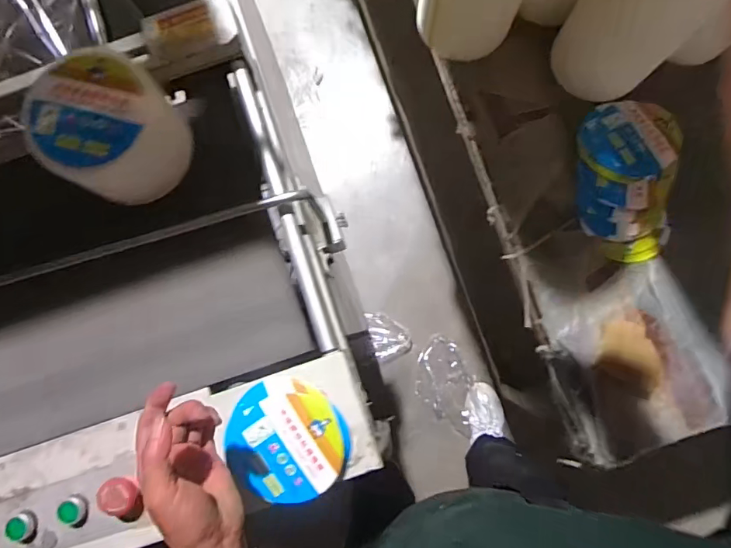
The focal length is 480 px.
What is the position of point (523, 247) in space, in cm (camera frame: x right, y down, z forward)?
(21.1, -3.5, 63.9)

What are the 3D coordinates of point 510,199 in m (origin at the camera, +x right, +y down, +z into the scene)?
(0.196, -0.100, 0.647)

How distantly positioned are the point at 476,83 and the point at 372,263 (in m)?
0.66

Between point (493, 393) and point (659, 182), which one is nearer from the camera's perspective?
point (659, 182)

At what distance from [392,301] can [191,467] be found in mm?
888

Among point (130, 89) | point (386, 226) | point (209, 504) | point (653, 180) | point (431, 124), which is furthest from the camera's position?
point (386, 226)

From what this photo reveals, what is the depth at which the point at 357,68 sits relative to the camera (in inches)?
51.86

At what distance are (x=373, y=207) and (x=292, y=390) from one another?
0.83 metres

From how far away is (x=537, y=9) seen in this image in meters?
0.63

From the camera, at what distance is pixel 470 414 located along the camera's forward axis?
3.822 ft

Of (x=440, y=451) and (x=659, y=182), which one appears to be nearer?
(x=659, y=182)

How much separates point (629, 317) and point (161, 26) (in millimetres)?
679

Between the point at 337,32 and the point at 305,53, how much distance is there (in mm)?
108

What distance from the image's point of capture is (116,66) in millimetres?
469

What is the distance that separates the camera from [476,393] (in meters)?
1.17

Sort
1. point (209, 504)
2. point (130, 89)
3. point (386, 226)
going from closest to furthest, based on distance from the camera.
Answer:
1. point (209, 504)
2. point (130, 89)
3. point (386, 226)

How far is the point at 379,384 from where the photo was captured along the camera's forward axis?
1224mm

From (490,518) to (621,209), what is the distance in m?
0.48

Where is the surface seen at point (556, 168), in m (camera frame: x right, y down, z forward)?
(0.257, -0.143, 0.645)

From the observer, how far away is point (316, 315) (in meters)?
0.53

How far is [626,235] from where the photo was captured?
0.62 meters

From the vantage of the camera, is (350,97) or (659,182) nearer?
(659,182)

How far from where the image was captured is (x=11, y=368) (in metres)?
0.55
